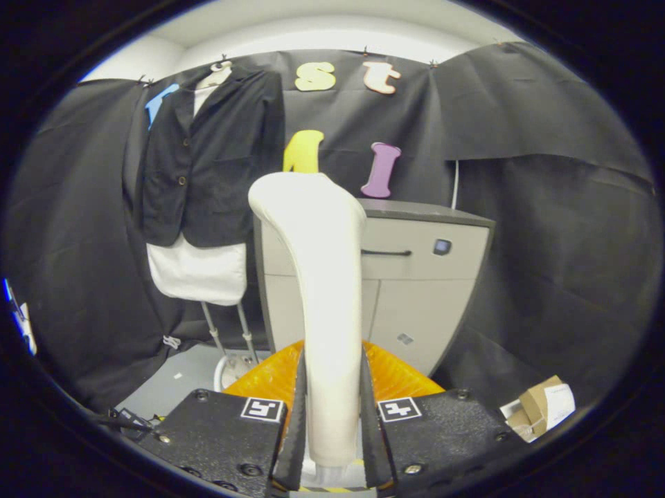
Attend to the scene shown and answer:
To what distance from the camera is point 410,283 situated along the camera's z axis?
47.7cm

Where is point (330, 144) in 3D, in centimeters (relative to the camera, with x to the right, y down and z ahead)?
(-1.2, -52.2, 88.8)

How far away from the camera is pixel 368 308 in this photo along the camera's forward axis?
1.620 feet

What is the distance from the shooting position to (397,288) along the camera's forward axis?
1.577 feet

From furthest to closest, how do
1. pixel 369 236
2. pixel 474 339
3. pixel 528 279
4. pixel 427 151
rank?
pixel 427 151
pixel 474 339
pixel 528 279
pixel 369 236

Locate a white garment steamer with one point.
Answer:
(323,277)

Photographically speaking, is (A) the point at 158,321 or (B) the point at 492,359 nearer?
(B) the point at 492,359

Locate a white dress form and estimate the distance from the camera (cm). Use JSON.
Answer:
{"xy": [199, 274], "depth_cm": 50.8}

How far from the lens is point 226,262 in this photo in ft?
1.688

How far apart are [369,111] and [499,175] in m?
0.650

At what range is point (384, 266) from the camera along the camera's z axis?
46.4 cm

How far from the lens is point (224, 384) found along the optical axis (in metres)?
0.802

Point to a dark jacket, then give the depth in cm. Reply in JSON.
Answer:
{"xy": [209, 155], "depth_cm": 45.8}

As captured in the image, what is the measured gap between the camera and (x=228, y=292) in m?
0.534

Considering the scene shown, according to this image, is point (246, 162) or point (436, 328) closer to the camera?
point (246, 162)

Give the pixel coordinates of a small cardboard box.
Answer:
(538, 408)

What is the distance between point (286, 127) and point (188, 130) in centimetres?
52.4

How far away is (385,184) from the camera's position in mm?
1028

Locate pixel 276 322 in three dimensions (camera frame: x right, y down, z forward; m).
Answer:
(-0.139, 0.206, 0.518)

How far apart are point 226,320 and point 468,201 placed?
4.551 feet

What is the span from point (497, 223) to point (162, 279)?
1.166m

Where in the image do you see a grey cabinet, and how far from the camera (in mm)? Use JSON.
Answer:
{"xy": [427, 277], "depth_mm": 473}
